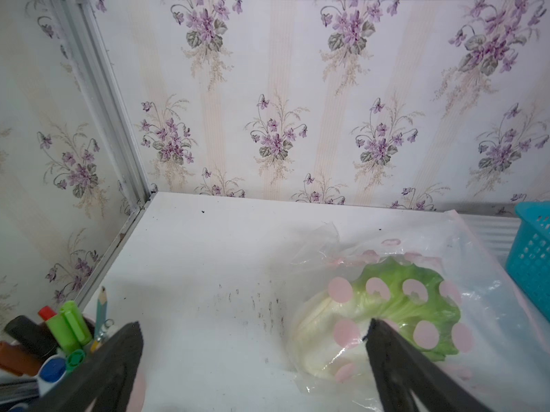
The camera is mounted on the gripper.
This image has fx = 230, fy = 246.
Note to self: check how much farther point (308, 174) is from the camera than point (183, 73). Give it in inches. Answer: 4.9
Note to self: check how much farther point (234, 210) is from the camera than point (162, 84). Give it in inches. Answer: 3.9
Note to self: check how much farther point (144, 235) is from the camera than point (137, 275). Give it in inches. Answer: 2.3
